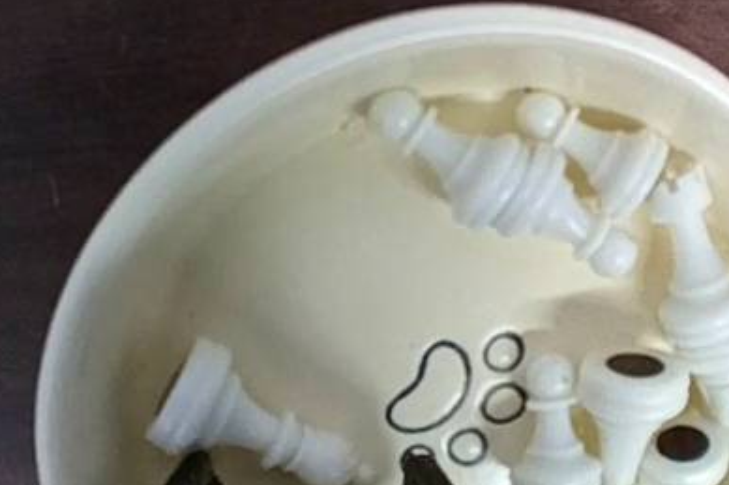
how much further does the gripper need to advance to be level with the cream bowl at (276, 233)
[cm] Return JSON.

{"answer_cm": 2.4}

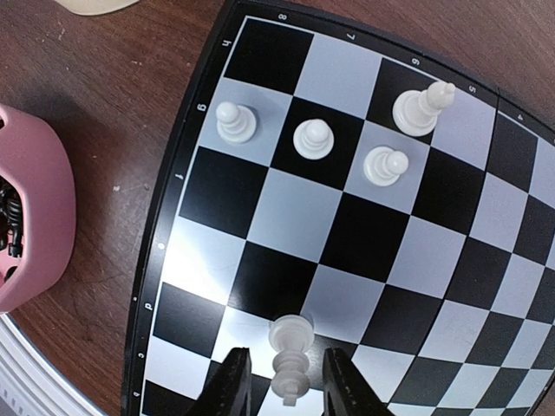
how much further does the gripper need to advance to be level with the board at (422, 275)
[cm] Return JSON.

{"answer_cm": 3.4}

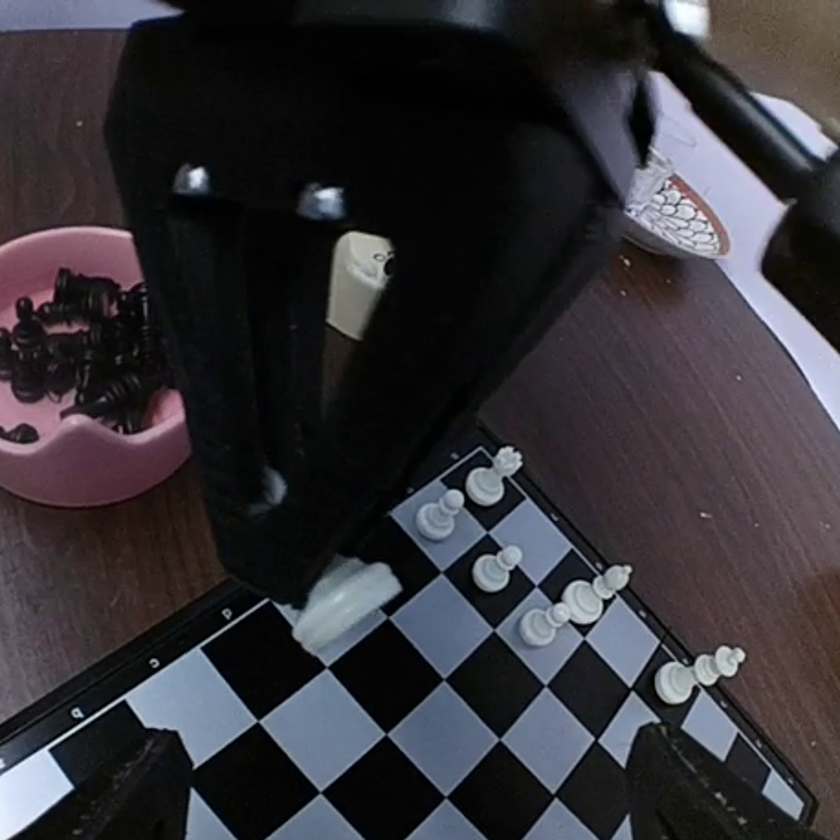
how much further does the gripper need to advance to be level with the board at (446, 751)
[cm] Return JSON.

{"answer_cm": 7.8}

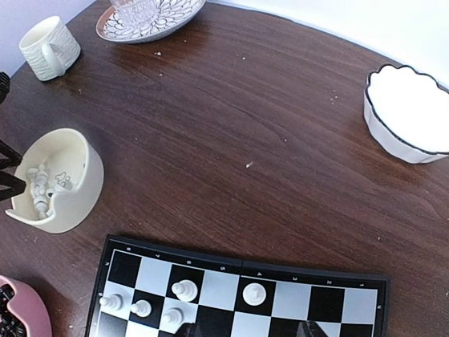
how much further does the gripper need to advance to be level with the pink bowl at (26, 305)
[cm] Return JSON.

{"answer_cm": 7.4}

